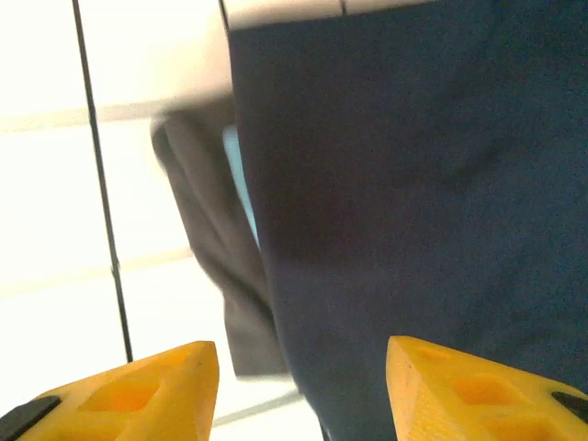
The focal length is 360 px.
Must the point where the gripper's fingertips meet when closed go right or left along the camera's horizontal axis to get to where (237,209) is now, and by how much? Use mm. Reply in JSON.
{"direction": "left", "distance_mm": 35}

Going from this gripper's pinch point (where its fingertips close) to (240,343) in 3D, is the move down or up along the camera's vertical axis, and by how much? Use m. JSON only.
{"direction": "down", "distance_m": 0.036}

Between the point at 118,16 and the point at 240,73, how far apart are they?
0.339 feet

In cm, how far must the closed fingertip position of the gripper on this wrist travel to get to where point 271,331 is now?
12.7

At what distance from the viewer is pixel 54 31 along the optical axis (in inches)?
9.24

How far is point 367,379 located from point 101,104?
23.5 cm

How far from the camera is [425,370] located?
0.07 m

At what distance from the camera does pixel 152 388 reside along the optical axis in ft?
0.23

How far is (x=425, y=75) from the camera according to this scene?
23.8 cm

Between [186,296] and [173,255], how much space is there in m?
0.03

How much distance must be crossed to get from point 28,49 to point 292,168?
18.6 cm

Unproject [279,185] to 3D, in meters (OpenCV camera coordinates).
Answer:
(-0.008, -0.023, 0.213)

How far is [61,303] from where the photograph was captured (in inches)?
7.94

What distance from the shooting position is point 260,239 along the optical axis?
0.21 metres

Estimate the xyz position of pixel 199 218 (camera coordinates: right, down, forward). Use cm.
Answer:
(-5.8, -0.4, 22.2)

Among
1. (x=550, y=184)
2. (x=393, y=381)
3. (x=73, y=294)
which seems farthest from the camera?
(x=550, y=184)

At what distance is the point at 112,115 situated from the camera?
0.757 feet

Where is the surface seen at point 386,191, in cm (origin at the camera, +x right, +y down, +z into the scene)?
(5.7, -2.0, 22.2)

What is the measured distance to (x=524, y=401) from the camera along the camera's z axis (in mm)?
60

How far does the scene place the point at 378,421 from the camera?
205 millimetres

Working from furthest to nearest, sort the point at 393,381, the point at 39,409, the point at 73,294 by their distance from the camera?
1. the point at 73,294
2. the point at 393,381
3. the point at 39,409

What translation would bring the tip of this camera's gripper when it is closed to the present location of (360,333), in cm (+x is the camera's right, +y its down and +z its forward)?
(3.6, 2.7, 11.1)

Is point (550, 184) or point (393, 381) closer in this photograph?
point (393, 381)

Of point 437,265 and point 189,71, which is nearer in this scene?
point 437,265

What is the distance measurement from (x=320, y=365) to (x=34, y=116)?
22.7 cm

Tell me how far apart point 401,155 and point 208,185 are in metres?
0.12
